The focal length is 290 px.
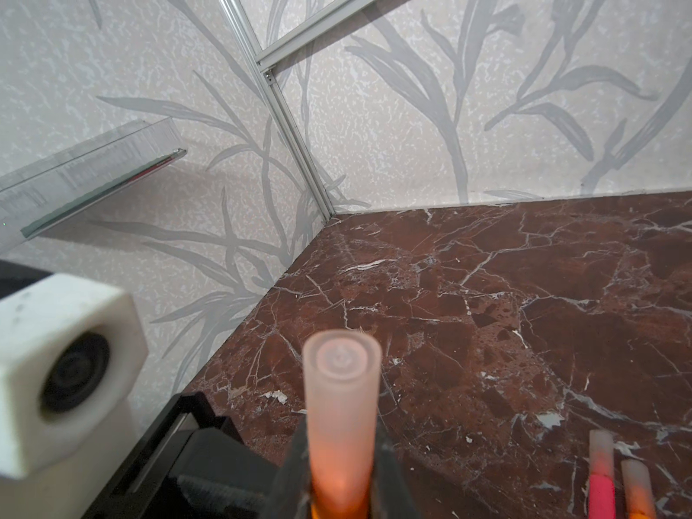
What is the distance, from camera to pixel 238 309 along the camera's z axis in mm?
693

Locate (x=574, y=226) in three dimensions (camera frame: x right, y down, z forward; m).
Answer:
(0.345, -0.047, 0.455)

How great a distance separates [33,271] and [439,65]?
602 mm

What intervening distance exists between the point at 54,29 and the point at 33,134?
0.157m

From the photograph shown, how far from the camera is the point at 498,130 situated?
1.755 feet

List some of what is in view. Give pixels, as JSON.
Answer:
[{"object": "cap", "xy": [341, 394]}]

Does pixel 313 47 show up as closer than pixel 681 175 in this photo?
No

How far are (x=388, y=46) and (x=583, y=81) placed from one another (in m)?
0.312

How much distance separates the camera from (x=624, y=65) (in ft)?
1.353

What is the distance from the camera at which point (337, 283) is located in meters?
0.590

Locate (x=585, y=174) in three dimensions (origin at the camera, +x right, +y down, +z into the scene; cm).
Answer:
(40.1, -13.4, 50.6)

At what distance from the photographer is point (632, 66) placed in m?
0.410

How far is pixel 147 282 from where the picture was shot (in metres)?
0.545

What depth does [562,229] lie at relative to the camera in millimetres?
461

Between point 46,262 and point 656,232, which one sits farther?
point 46,262

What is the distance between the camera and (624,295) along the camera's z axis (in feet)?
1.147

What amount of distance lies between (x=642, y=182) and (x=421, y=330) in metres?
0.413

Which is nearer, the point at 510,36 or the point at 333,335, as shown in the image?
the point at 333,335
